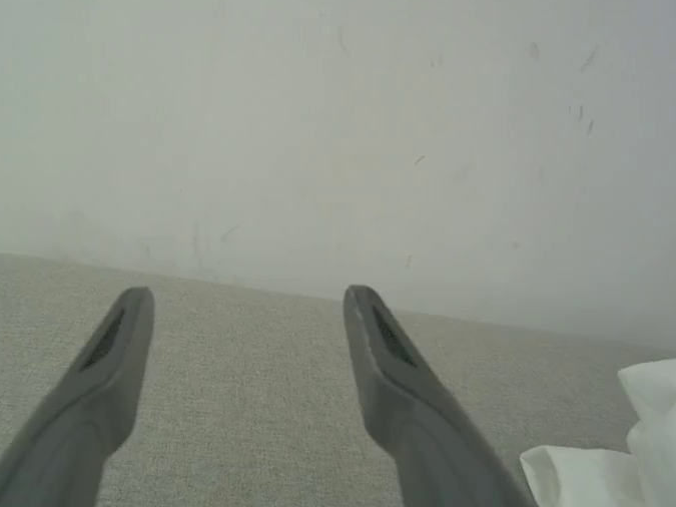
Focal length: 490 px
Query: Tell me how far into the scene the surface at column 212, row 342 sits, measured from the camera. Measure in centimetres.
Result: Around 35.2 centimetres.
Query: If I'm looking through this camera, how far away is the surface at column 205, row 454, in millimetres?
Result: Close to 254 millimetres.
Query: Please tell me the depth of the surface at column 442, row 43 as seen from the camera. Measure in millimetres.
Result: Looks like 517 millimetres.
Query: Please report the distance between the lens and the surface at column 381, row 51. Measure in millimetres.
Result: Maybe 512 millimetres.
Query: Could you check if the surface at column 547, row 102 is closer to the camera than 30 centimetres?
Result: no
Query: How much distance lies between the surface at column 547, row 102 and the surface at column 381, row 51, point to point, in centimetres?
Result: Somewhere around 19.0 centimetres.
